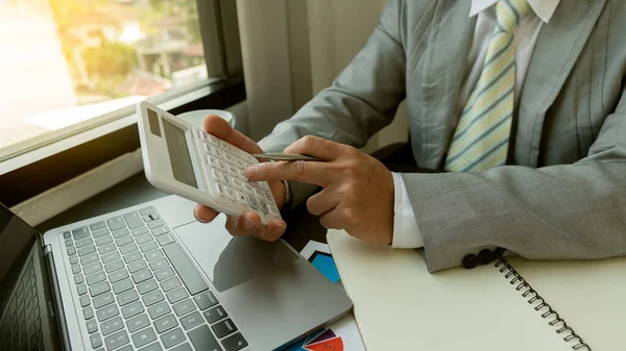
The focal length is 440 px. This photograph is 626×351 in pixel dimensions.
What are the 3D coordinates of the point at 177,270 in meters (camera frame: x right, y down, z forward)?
(-0.14, 0.10, 0.47)

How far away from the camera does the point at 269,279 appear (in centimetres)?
45

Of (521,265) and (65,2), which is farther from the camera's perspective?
(65,2)

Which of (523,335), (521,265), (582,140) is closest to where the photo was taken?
(523,335)

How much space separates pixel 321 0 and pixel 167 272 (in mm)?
789

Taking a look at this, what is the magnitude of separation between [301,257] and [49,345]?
0.24m

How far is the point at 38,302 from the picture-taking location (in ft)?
1.36

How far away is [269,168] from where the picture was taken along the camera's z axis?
18.8 inches

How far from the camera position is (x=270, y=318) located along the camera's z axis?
1.30ft

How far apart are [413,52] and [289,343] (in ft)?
1.80

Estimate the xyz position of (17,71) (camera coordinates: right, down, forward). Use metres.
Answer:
(-0.49, -0.17, 0.73)

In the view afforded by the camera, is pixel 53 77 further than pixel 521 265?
Yes

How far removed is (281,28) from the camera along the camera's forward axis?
2.96 feet

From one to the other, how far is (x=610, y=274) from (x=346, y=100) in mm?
482

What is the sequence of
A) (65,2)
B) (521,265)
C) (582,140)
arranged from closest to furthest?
1. (521,265)
2. (582,140)
3. (65,2)

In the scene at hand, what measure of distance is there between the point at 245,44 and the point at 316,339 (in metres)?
0.66

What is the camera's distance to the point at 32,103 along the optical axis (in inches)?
30.2

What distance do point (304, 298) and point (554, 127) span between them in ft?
1.52

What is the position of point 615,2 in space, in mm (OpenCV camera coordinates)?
(394, -226, 571)

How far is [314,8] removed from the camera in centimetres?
101

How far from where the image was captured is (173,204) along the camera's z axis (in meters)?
0.60

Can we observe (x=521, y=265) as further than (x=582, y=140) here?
No

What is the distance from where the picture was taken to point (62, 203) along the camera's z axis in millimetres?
700
